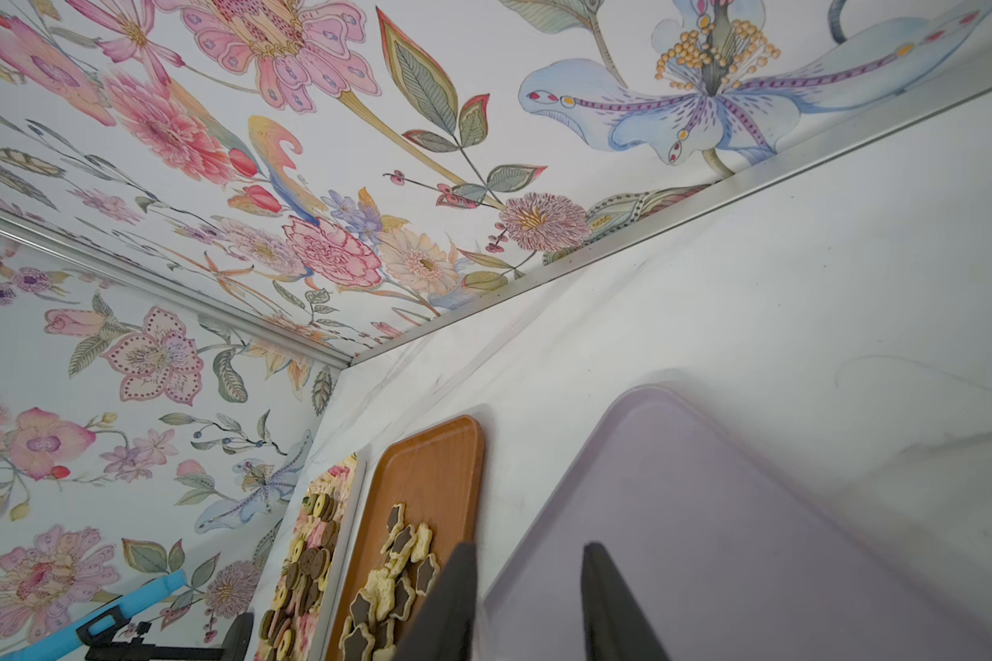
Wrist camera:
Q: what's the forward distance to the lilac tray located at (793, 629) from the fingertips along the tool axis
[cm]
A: 3.1 centimeters in the pointing direction.
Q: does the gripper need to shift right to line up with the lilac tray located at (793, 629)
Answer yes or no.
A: Yes
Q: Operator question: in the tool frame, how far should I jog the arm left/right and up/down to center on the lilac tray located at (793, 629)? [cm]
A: You'd move 10.1 centimeters to the right and 7.4 centimeters down.
